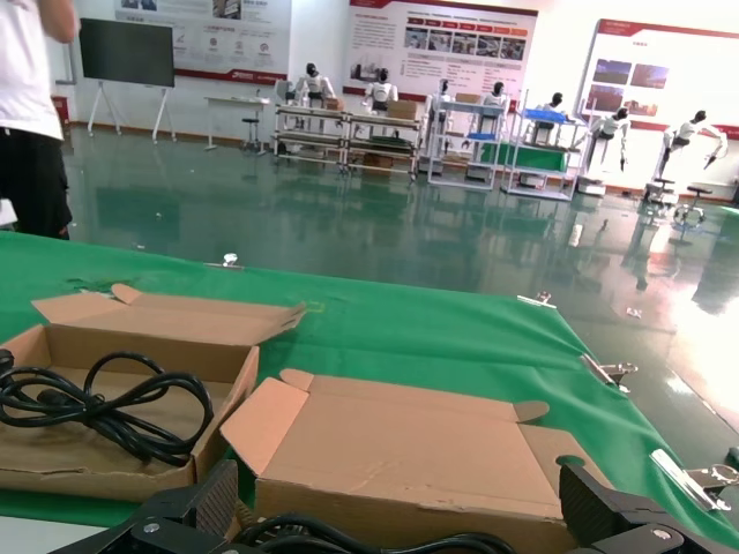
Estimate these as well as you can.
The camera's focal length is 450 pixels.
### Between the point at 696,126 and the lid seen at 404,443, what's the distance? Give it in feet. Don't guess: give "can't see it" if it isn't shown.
It comes to 25ft.

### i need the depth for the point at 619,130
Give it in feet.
The depth is 21ft.

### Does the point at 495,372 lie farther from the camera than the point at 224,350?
Yes.

